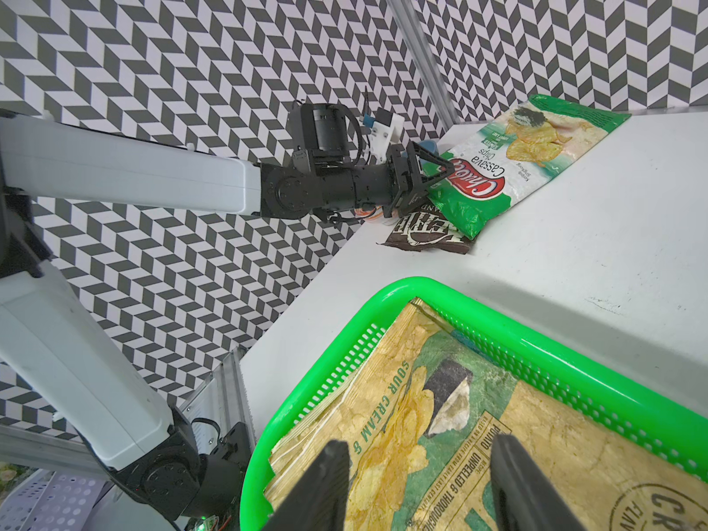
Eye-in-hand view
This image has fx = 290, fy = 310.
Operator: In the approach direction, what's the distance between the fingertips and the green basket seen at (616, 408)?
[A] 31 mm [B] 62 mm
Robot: [B]
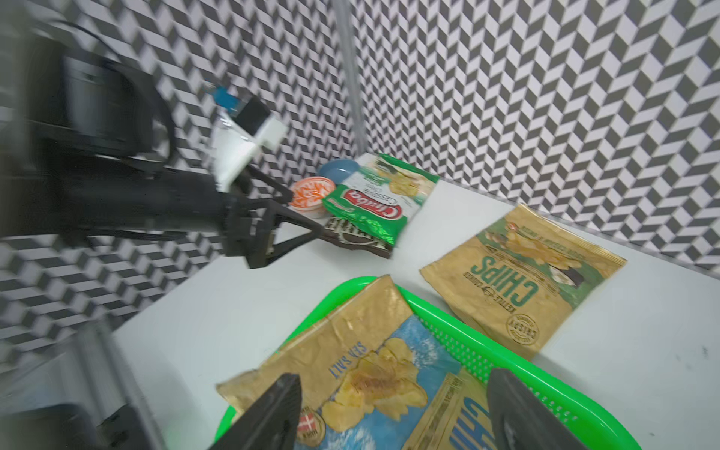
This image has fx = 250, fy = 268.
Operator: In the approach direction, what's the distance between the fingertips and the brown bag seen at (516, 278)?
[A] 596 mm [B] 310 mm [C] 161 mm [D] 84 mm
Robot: [B]
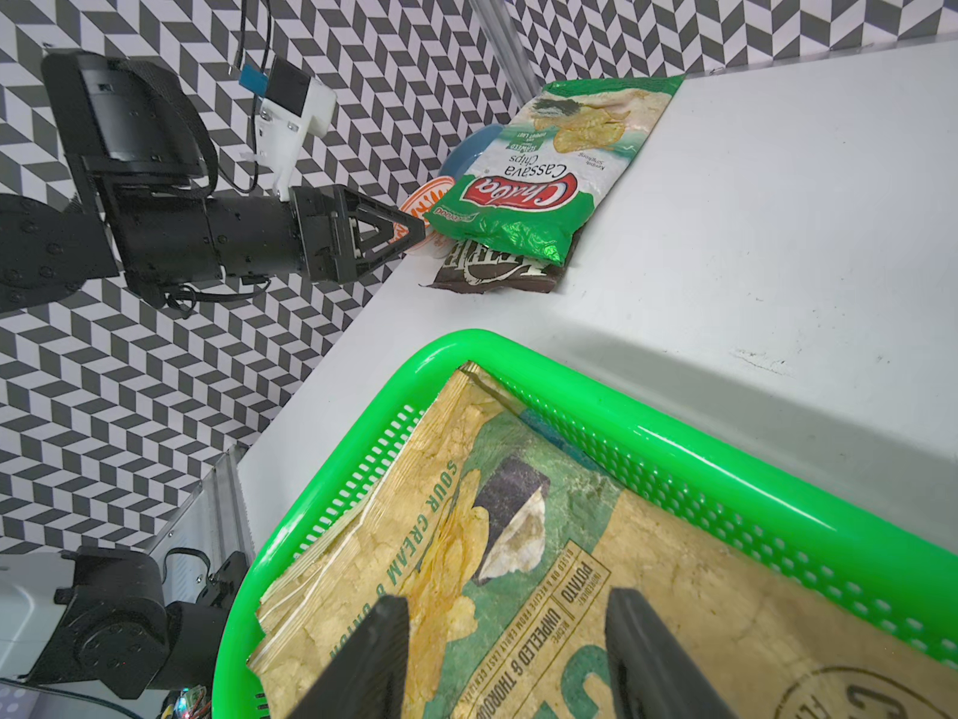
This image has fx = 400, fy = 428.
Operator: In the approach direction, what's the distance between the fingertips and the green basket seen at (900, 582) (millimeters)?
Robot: 18 mm.
